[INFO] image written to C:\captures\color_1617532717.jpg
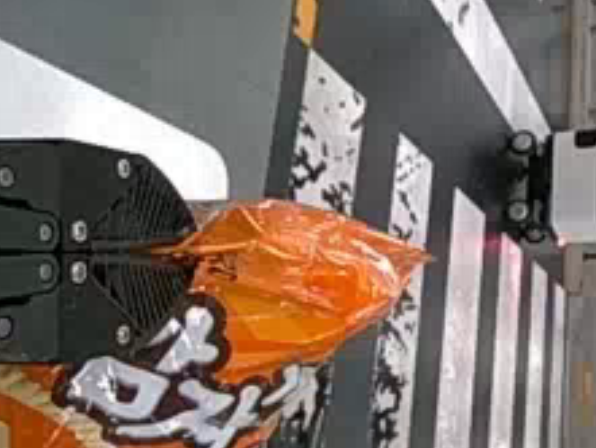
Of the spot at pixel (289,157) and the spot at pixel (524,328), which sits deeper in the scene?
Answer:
The spot at pixel (524,328)
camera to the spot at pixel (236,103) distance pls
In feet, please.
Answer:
5.9 feet
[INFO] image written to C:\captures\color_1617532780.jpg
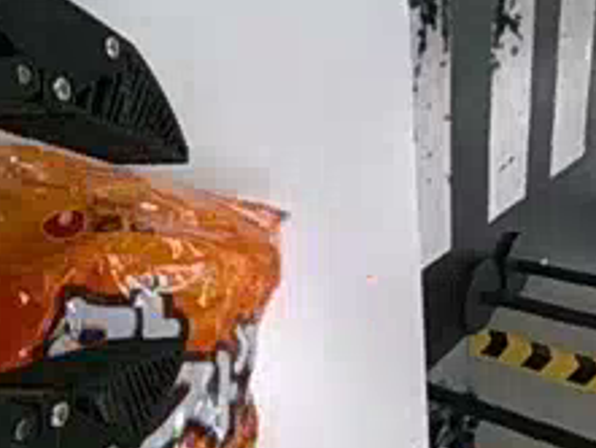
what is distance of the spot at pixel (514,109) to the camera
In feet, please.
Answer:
7.9 feet
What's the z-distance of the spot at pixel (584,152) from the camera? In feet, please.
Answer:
10.6 feet
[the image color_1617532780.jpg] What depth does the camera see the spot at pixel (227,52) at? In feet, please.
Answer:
1.1 feet
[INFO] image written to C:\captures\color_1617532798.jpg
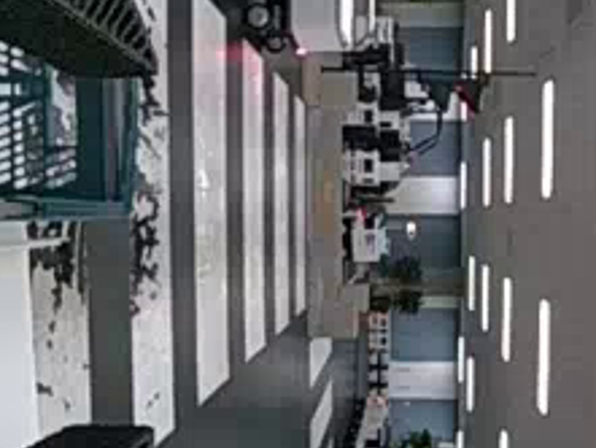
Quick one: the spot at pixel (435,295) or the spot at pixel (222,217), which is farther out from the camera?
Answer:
The spot at pixel (435,295)
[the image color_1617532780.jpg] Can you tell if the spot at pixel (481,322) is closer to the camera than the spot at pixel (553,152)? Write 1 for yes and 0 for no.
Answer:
1
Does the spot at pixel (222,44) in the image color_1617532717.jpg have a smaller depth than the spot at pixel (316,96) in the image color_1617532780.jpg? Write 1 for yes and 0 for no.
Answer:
0
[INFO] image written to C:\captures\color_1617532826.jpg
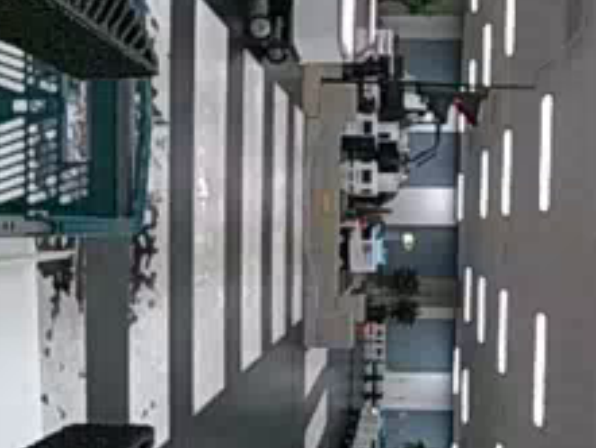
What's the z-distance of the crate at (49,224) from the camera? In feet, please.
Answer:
1.2 feet
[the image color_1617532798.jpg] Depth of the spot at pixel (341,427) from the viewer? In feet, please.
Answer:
31.6 feet
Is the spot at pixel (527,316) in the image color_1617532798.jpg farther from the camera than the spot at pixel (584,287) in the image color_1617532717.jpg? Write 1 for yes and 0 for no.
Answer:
1
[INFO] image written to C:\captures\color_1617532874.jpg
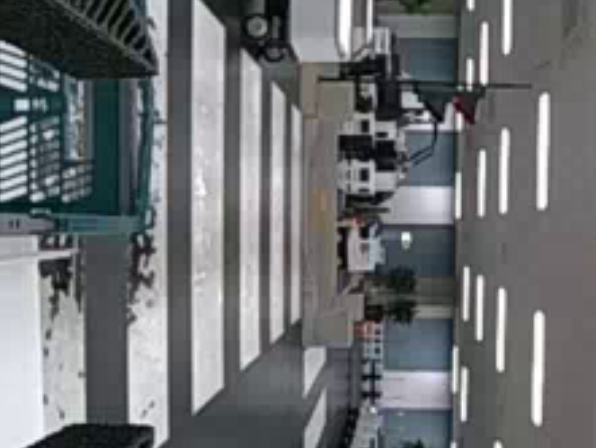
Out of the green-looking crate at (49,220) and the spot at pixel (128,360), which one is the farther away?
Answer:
The spot at pixel (128,360)
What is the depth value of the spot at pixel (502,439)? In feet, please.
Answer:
25.7 feet
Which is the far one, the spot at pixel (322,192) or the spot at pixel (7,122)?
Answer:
The spot at pixel (322,192)
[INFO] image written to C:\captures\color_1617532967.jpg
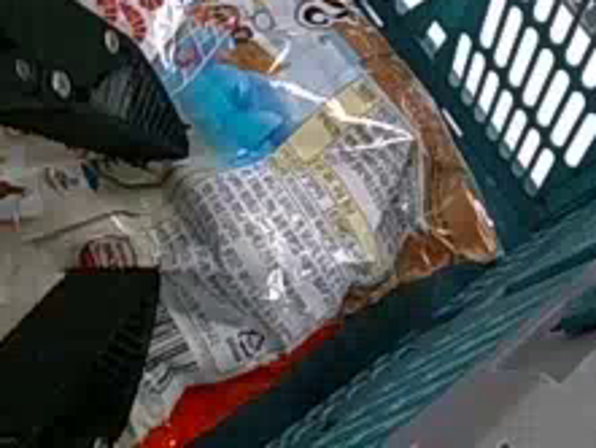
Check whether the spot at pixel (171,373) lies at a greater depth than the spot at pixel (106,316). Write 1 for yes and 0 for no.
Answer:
1
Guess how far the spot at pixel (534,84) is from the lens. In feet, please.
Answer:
0.9 feet
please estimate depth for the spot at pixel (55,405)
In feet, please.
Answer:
0.4 feet
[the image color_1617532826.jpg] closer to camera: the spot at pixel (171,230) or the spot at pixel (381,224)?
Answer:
The spot at pixel (171,230)
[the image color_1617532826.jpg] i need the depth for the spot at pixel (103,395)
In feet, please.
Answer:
7.5 feet
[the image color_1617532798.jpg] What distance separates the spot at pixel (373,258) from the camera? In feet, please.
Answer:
30.4 feet
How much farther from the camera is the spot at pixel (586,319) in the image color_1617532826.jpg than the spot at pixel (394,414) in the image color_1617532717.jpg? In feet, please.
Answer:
6.9 feet
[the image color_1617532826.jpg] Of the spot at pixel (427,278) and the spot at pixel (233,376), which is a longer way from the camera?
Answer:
The spot at pixel (427,278)
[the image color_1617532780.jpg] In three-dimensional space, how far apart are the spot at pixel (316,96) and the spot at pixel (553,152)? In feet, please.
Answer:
9.2 feet
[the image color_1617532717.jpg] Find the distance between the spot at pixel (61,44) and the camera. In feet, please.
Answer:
4.5 feet
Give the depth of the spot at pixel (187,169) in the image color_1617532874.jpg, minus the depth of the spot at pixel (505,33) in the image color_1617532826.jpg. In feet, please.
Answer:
-17.1 feet
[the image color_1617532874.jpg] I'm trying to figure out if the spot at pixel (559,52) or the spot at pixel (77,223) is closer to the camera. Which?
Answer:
The spot at pixel (77,223)
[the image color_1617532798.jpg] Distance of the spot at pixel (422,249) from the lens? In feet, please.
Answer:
43.1 feet
